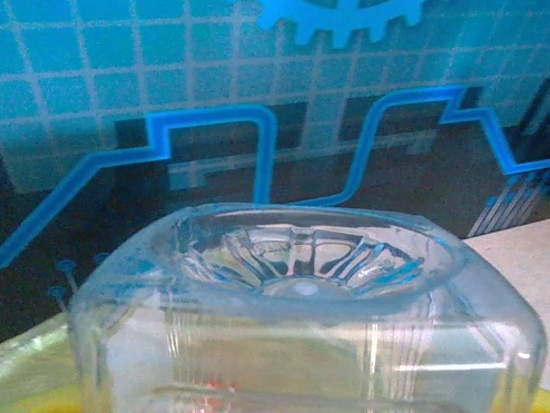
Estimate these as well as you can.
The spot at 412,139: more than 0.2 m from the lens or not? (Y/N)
Y
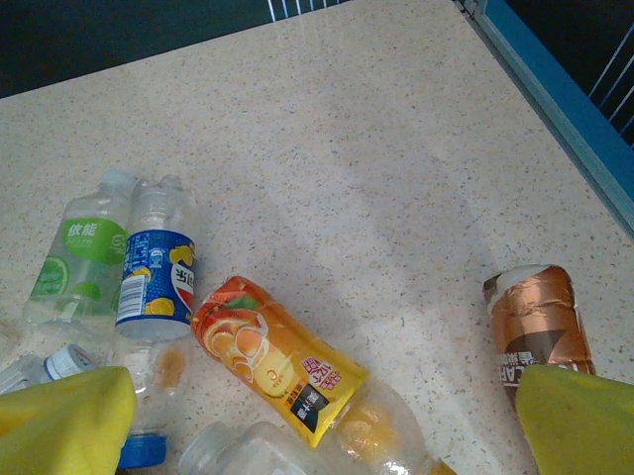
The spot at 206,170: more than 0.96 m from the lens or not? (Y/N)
N
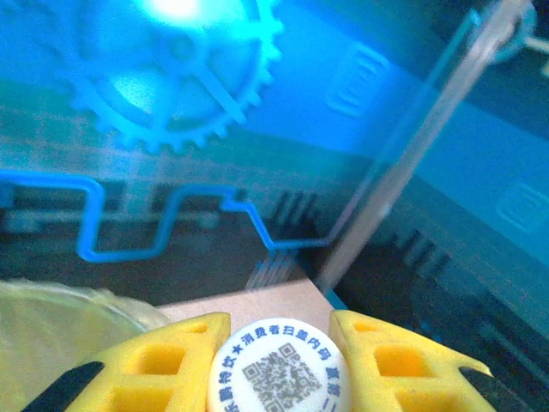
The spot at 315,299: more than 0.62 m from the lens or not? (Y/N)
Y
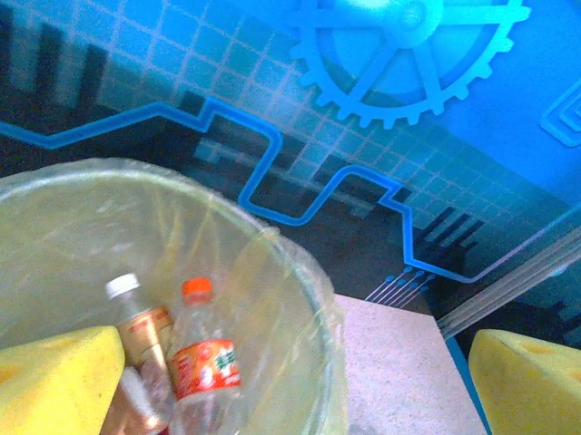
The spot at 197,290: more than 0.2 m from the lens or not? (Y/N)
Y
